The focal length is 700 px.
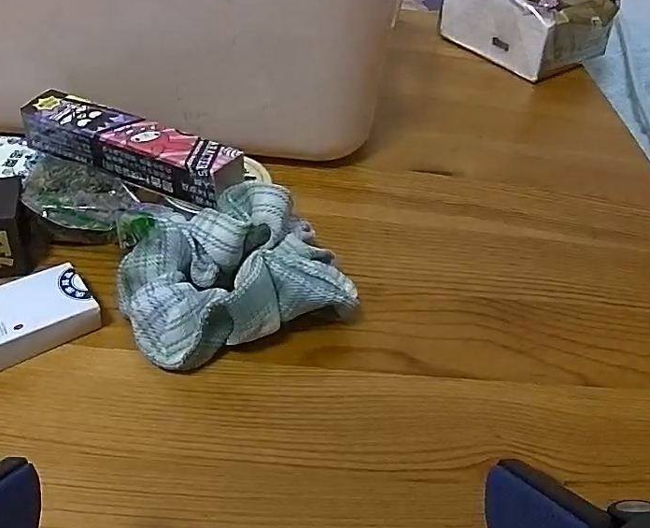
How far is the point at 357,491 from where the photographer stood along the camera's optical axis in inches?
8.81

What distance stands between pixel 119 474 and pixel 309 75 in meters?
0.203

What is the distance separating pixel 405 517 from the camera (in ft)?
0.713

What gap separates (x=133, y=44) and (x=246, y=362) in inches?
6.47

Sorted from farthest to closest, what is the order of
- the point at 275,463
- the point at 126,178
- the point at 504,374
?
the point at 126,178 > the point at 504,374 > the point at 275,463

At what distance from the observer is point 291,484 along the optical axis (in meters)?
0.222

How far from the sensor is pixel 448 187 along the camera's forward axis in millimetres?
371

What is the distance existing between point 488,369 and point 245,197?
0.397ft

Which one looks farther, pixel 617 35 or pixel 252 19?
pixel 617 35

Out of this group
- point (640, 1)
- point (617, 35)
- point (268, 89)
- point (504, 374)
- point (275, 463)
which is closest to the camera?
point (275, 463)

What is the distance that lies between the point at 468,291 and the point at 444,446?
87mm

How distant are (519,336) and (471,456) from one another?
0.070m

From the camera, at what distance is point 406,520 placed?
0.217m

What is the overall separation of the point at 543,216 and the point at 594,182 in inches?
2.49

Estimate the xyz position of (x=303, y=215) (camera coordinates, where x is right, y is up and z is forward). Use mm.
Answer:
(-10, 23, 336)

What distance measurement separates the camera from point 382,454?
9.31 inches

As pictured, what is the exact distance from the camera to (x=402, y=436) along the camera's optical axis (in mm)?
243

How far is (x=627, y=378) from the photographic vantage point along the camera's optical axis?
0.910ft

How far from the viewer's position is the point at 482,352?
0.918 ft

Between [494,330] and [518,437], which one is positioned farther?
[494,330]

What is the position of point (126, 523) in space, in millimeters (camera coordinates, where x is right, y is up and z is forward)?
(-62, -82, 204)

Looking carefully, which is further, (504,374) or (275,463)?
(504,374)

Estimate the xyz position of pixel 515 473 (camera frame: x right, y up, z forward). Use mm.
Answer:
(36, -39, 124)
